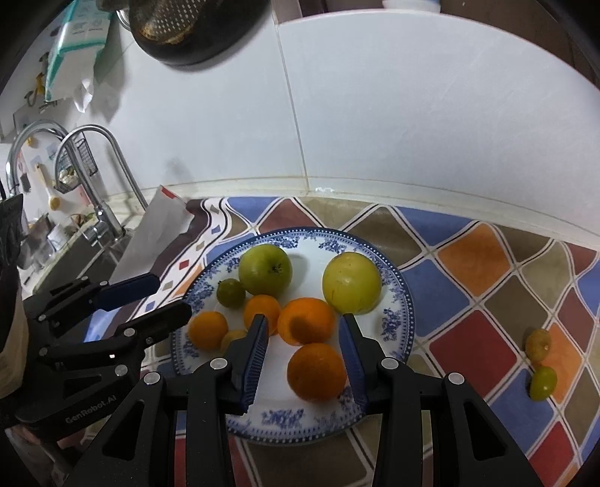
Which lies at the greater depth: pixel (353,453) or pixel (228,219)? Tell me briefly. That's pixel (228,219).
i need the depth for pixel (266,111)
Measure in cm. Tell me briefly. I'd estimate 21.7 centimeters.
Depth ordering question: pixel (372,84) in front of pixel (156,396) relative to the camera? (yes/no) no
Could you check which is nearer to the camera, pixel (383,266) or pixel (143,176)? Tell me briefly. That would be pixel (383,266).
